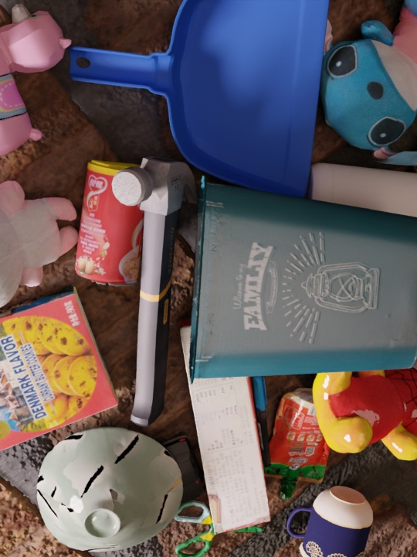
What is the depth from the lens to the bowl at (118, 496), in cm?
81.5
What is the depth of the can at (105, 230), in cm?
75.3
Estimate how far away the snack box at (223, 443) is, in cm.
86.5
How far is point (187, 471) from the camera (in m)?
0.852
